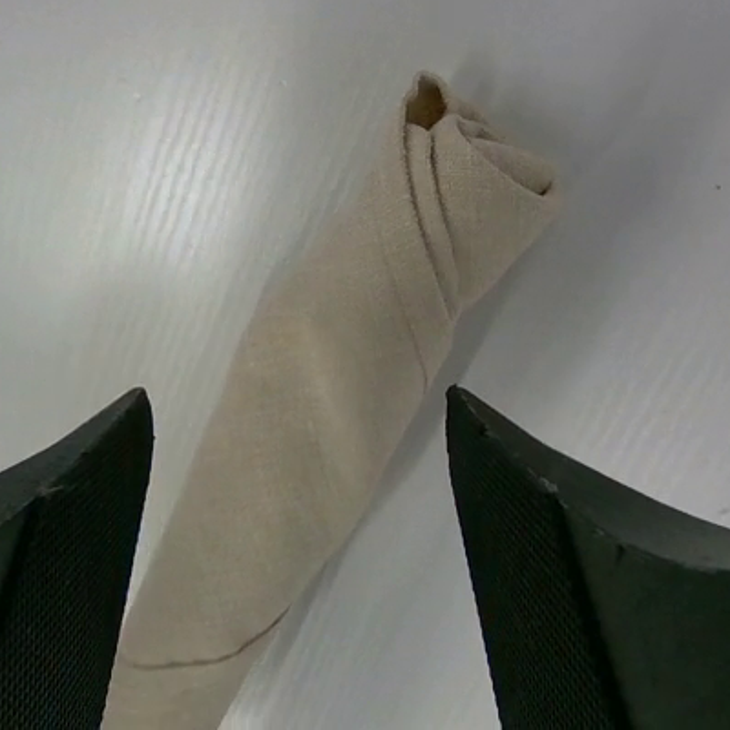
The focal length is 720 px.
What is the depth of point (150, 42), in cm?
22.2
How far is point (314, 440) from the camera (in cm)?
20.8
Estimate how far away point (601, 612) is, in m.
0.071
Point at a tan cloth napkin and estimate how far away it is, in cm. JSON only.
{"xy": [342, 351], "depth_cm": 19.6}
